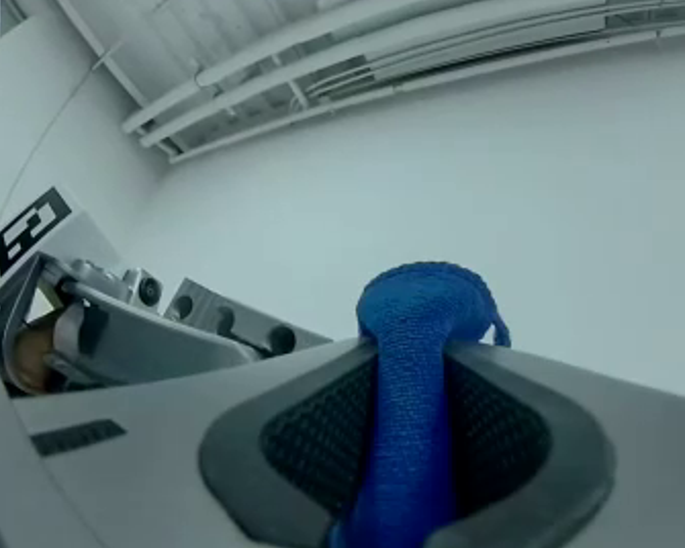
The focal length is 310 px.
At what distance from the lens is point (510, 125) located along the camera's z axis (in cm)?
100.7

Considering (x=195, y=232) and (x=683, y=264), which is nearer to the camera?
(x=683, y=264)

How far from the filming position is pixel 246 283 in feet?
4.41

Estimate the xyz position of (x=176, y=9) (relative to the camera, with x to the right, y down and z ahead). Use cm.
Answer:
(-117.7, -156.2, 146.5)

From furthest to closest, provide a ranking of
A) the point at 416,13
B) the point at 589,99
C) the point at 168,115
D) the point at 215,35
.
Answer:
1. the point at 168,115
2. the point at 215,35
3. the point at 416,13
4. the point at 589,99

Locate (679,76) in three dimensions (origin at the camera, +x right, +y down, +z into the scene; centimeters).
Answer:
(143.0, -76.7, 63.3)

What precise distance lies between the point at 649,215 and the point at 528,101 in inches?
28.46

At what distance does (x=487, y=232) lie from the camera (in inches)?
35.12

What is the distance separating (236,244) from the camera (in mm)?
1503

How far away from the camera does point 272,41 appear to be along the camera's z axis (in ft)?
4.17

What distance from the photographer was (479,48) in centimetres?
112.8

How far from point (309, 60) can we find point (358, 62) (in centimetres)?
27.1

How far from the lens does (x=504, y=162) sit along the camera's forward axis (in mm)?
960

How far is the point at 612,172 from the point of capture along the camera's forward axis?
72.4cm

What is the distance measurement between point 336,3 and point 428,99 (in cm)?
65.6

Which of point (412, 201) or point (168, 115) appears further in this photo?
point (168, 115)

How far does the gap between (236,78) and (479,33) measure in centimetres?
147.5
